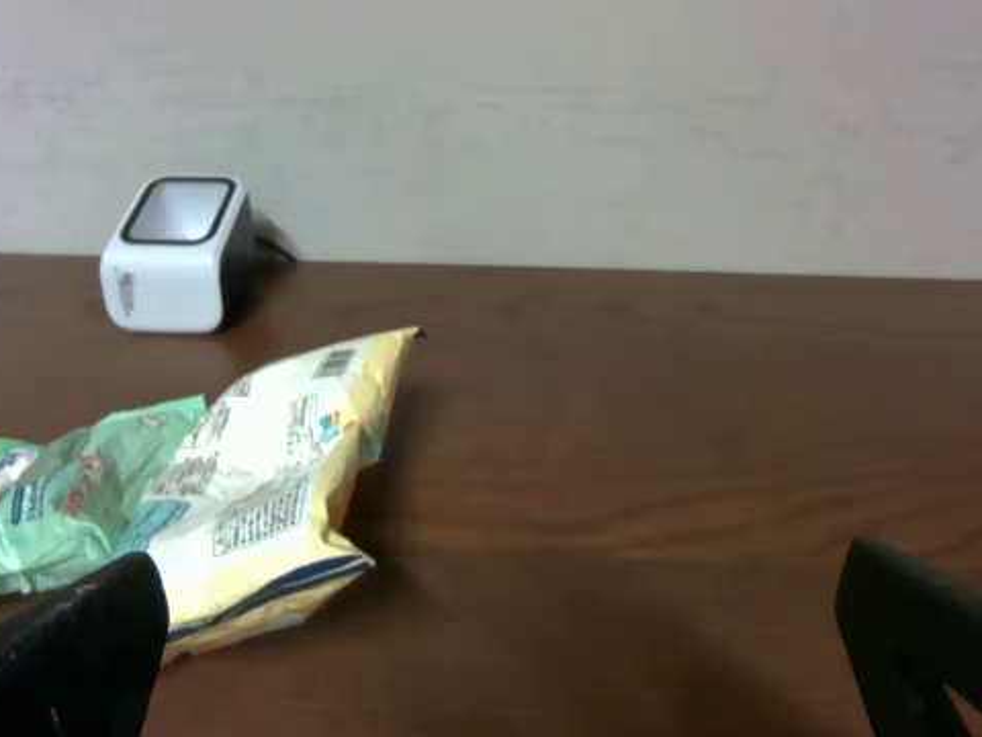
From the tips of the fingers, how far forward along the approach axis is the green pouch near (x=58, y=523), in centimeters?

15.1 centimeters

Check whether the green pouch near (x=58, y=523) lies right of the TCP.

no

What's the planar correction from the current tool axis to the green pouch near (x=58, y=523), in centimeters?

left by 18.1 centimeters / down by 10.4 centimeters

